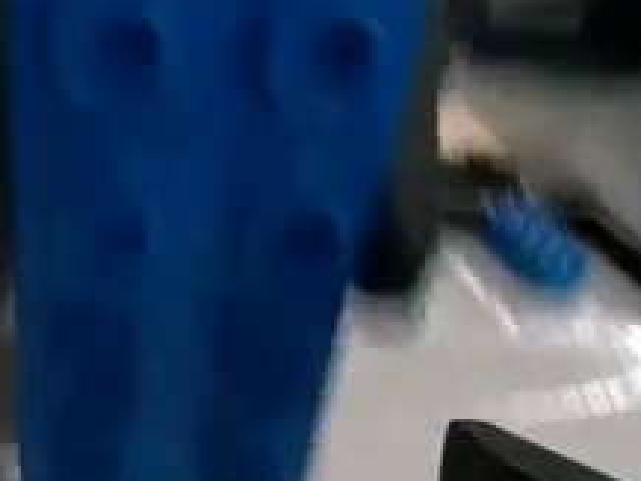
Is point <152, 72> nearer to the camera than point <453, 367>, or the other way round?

Point <152, 72>.

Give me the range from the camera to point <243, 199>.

That's 9.6 centimetres.

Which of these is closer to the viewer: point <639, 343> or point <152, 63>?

Point <152, 63> is the nearer one.

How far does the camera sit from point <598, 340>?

Its depth is about 53.4 centimetres.

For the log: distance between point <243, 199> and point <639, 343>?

47.6 centimetres or so.

